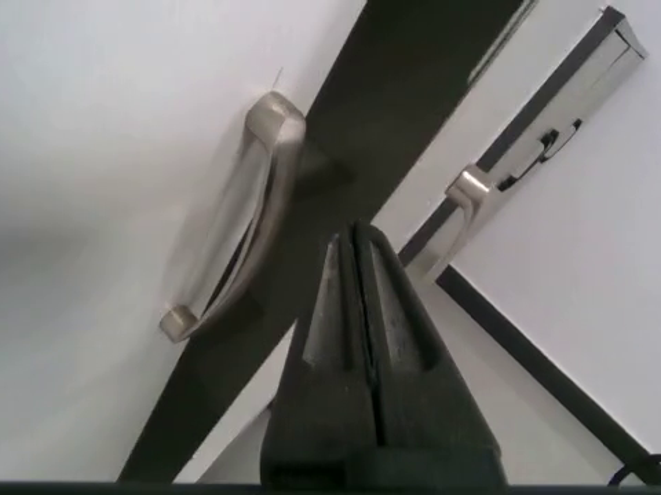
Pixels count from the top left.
Query: Would pixel (590, 151) be more than 410 millimetres from the camera in this shot? (Y/N)
Result: Y
Query: Check whether pixel (606, 143) lies at a greater depth than pixel (489, 305). (Y/N)
Result: N
Query: How far is pixel (541, 388) from me, looking through this camera? Answer in millimeters.
Result: In this image, the depth of pixel (541, 388) is roughly 1155 millimetres.
Query: Tell me the distance between pixel (541, 388) and pixel (602, 234). Answer in millimeters.
Result: A straight line from pixel (541, 388) to pixel (602, 234) would be 419 millimetres long.
Query: How far away does pixel (635, 131) sit from the point where this was shot? Answer in millimeters.
Result: Pixel (635, 131) sits 917 millimetres from the camera.
Query: Estimate the distance between the camera and pixel (602, 234). Answer in millimeters.
Result: From the lens, pixel (602, 234) is about 1014 millimetres away.
Query: Please tell me the depth of pixel (628, 409) as seen from the camera. Answer in millimeters.
Result: From the lens, pixel (628, 409) is about 1042 millimetres away.
